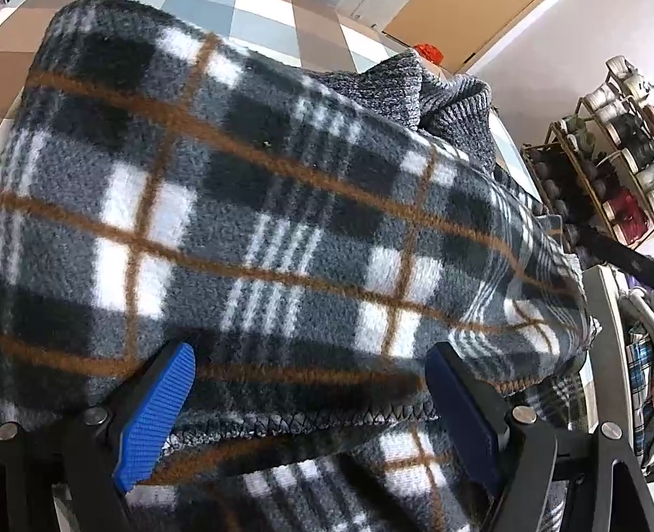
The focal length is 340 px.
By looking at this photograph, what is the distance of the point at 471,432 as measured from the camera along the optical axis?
0.264ft

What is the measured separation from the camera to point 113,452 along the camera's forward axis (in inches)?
2.24

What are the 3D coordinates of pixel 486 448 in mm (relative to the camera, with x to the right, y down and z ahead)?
(40, 46, 70)

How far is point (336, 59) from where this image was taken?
0.973 feet

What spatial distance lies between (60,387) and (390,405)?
115 millimetres

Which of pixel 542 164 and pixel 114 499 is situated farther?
pixel 542 164

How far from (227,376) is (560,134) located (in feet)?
5.535

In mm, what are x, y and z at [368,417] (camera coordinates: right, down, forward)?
(16, 58, 121)

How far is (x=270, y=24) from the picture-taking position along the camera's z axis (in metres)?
0.271

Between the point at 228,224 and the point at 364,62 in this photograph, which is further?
the point at 364,62

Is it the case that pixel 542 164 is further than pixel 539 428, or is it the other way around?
pixel 542 164

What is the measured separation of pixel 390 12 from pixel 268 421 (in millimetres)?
1497

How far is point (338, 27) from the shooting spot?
13.53 inches

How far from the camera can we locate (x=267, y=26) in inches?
10.46

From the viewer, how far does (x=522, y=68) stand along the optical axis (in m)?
1.567

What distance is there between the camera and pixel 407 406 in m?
0.125

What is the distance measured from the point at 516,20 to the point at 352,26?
2031mm
